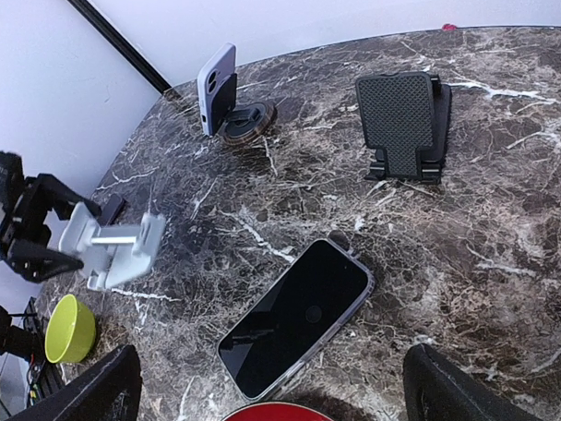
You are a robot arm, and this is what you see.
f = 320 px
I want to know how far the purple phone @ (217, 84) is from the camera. 38.4 cm or so.
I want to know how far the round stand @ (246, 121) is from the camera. 45.4 cm or so.
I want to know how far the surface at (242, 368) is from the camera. 25.0 cm or so.
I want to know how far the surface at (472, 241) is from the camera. 21.6 cm or so.
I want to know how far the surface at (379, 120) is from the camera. 26.2 cm or so.
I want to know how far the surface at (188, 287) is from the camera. 35.3 cm or so.
